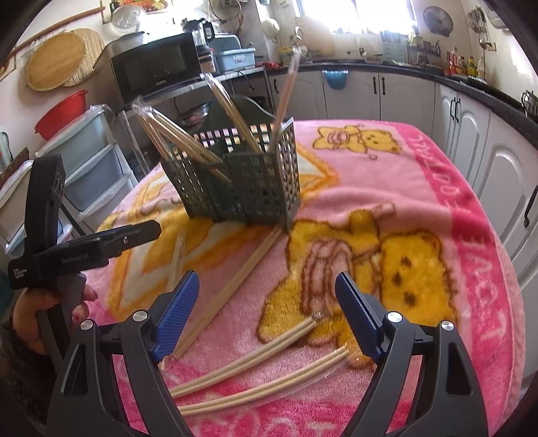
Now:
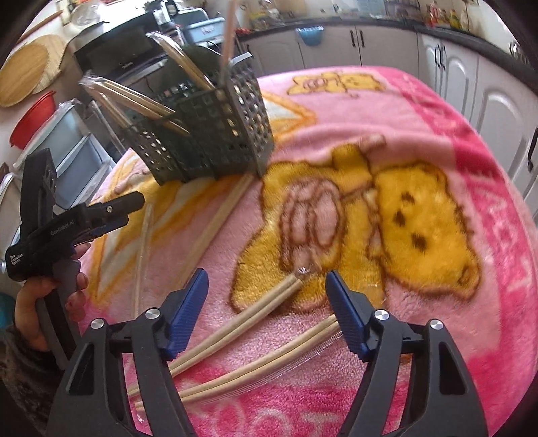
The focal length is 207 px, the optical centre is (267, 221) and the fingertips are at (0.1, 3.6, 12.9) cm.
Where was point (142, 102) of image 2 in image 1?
[189, 143]
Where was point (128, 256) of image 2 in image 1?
[157, 279]
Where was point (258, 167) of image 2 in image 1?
[287, 223]
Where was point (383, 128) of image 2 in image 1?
[395, 195]
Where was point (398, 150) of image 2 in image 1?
[405, 218]
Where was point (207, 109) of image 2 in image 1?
[252, 168]
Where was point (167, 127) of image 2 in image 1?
[210, 172]
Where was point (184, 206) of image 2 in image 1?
[216, 245]
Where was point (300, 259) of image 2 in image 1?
[316, 305]
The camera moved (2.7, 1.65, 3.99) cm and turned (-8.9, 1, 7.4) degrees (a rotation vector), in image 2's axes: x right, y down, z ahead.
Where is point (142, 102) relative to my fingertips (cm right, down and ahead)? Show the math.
Same point in image 1: (189, 143)
Lens distortion: too large to triangulate
Depth by eye: about 16.5 cm
Right of the camera: about -13.4 cm
Down from the camera: about -12.7 cm
From the fingertips = (right, down, depth) - fingertips = (-13.4, -12.7, 16.5) - (0.1, 3.6, 12.9) = (-13.5, -16.3, 3.6) cm
Is that point where the fingertips would close? no
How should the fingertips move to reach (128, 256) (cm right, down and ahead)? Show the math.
Same point in image 1: (157, 279)
Lens distortion: too large to triangulate
Depth by eye: about 20.9 cm
Right of the camera: about -17.0 cm
Down from the camera: about 4.3 cm
From the fingertips = (right, down, depth) - fingertips = (-17.0, 4.3, 20.9) - (0.1, 3.6, 12.9) = (-17.1, 0.7, 8.0) cm
Is that point where the fingertips would close? no
